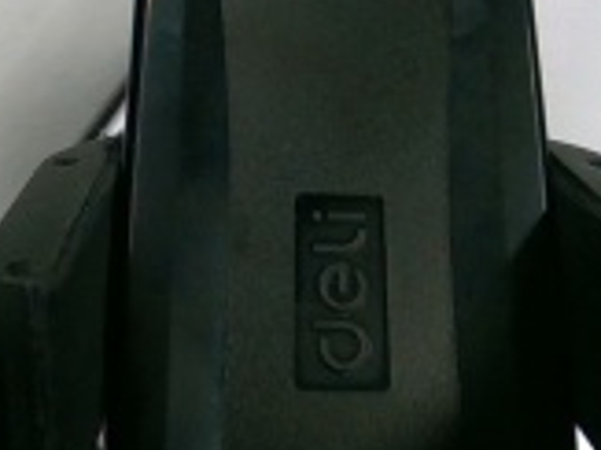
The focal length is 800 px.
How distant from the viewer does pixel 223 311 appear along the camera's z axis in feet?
0.25

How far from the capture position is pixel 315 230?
0.08 m

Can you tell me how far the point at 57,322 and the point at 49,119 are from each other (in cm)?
11.0

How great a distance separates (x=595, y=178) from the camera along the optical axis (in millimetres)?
85

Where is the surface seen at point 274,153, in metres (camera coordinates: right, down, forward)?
(-0.003, -0.007, 0.081)

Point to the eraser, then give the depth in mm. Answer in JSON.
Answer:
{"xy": [329, 164], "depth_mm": 81}

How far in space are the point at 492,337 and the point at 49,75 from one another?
0.407ft

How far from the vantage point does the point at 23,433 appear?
0.220 ft

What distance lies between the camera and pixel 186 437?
0.243ft

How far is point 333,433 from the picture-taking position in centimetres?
7.5

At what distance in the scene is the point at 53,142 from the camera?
0.17 metres

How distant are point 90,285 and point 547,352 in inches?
1.74

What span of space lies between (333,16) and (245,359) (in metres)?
0.04

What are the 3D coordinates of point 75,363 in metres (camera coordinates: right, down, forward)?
(-0.020, 0.012, 0.071)

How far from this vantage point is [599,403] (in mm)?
77

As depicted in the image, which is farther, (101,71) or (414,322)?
(101,71)

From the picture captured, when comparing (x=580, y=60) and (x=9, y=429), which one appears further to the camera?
(x=580, y=60)
